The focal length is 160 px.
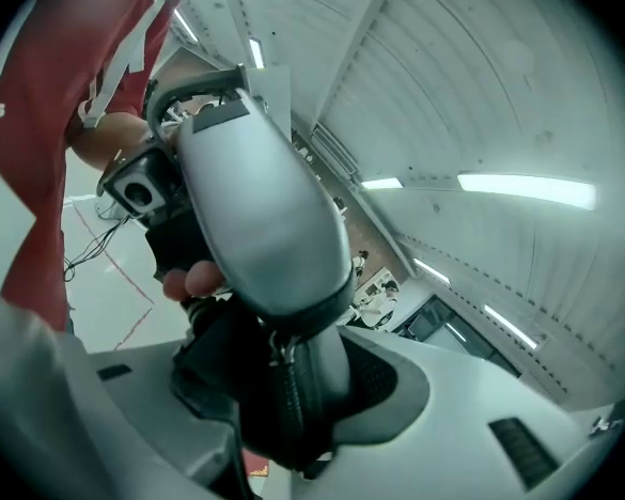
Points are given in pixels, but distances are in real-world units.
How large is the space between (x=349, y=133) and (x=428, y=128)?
1.67 m

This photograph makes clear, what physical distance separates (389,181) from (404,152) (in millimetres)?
490

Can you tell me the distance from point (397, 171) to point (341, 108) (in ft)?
4.72

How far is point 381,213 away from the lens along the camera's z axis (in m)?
4.53

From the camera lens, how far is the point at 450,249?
2.76m

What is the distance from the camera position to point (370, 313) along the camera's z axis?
2688mm

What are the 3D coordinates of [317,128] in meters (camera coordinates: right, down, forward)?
(0.157, -2.679, 3.066)

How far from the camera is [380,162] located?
269.4cm

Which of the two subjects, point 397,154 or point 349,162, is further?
point 349,162

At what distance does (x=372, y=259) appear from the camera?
506.9 cm

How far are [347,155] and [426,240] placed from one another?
272.6cm

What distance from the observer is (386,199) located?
12.214 ft

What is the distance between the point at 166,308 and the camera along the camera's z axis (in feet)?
3.10

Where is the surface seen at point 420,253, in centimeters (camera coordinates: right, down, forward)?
(290.6, 10.5, 393.9)

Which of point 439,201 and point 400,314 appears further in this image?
point 400,314

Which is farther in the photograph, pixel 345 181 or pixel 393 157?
pixel 345 181

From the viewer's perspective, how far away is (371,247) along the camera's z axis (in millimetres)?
4950
